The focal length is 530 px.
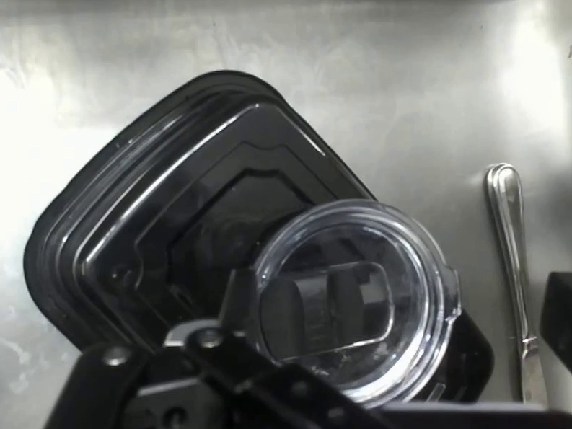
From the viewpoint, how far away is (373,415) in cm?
8.4

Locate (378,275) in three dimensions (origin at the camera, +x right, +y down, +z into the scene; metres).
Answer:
(0.040, 0.026, 0.227)

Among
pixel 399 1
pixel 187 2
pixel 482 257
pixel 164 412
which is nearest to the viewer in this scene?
pixel 164 412

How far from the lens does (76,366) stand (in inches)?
4.17

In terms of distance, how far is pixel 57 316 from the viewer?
0.216m

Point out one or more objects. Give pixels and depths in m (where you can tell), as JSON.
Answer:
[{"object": "table knife", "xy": [511, 251], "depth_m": 0.320}, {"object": "clear round lid", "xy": [360, 302]}, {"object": "upturned black tray", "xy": [190, 207], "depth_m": 0.212}]

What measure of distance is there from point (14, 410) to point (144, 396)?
0.162 m

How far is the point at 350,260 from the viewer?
0.224m

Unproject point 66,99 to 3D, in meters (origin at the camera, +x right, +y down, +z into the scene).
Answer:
(-0.097, -0.051, 0.239)

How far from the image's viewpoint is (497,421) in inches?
3.58

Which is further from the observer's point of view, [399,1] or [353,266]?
[399,1]

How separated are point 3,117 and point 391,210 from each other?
0.551 feet

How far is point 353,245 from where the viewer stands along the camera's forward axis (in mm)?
223

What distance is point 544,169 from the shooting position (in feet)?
1.041

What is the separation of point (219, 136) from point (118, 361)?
0.126m

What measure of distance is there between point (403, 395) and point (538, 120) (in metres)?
0.195

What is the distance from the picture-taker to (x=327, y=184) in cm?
22.9
